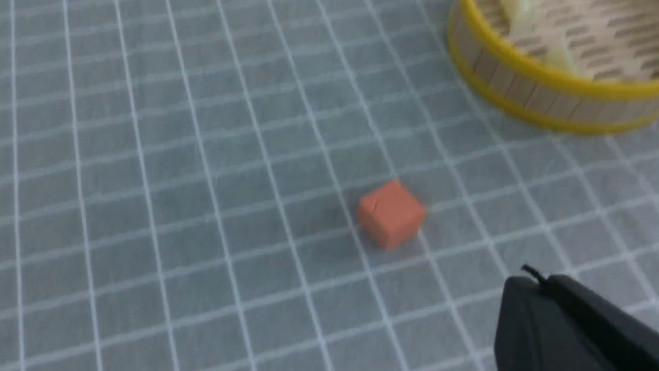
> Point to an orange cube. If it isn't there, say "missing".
(390, 214)
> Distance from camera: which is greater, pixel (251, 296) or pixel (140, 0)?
pixel (140, 0)
